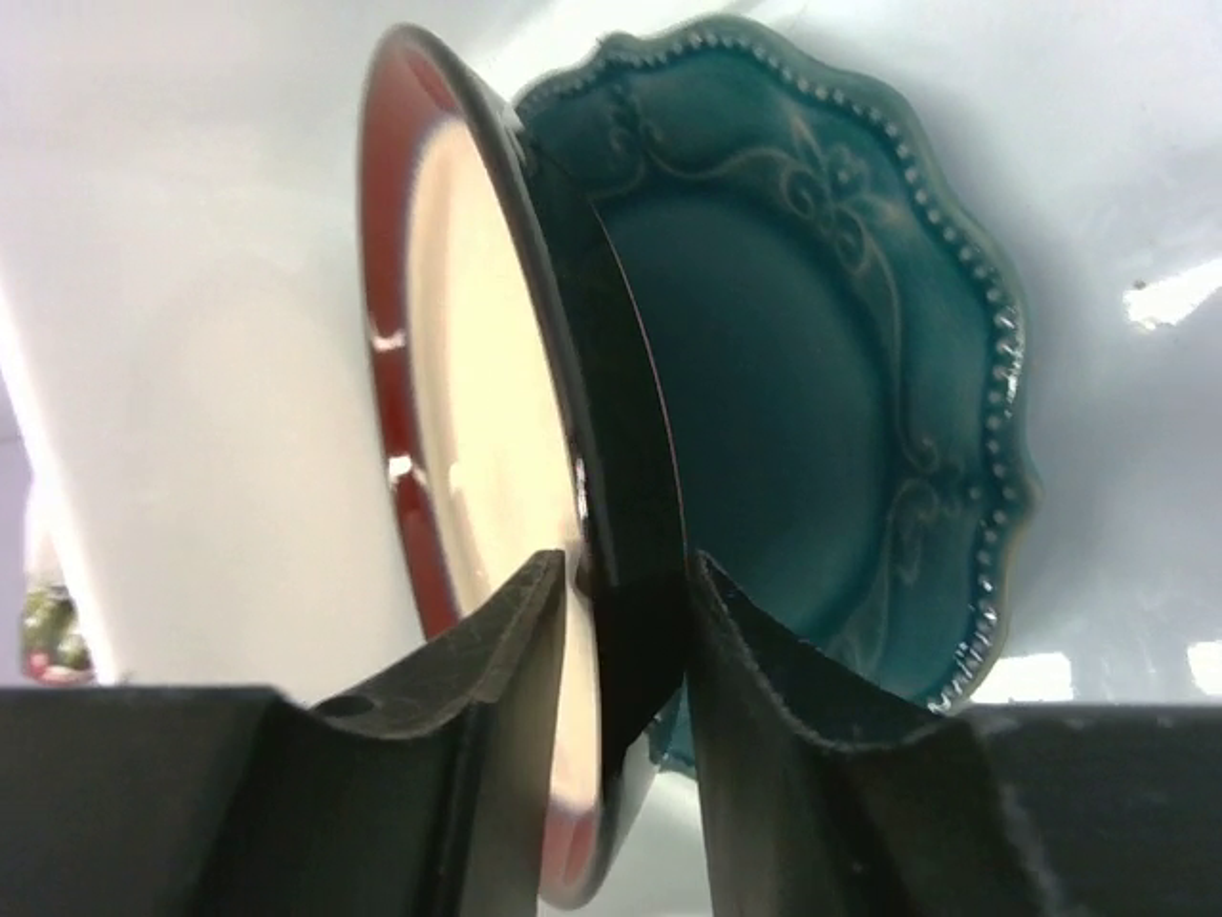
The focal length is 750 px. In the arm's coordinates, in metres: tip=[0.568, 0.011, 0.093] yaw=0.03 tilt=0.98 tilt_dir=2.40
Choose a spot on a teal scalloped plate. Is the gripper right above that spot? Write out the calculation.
Teal scalloped plate: at (833, 314)
Spot straight below the gripper: (801, 497)
Error right in the picture: about 0.007 m
Error up in the picture: about 0.046 m
Picture right, in the arm's axes = (cos(yaw), sin(yaw)) = (cos(0.03), sin(0.03)) = (1.000, 0.030)
Picture up, in the arm's axes = (-sin(yaw), cos(yaw)) = (-0.030, 1.000)
Move = error right * picture right + error up * picture up = 0.007 * (1.000, 0.030) + 0.046 * (-0.030, 1.000) = (0.006, 0.046) m
New position = tip + move = (0.568, 0.011) + (0.006, 0.046) = (0.574, 0.057) m
Distance to move = sqrt(0.006^2 + 0.046^2) = 0.046 m
Lined up (within 0.02 m)? 0.046 >= 0.02, so no
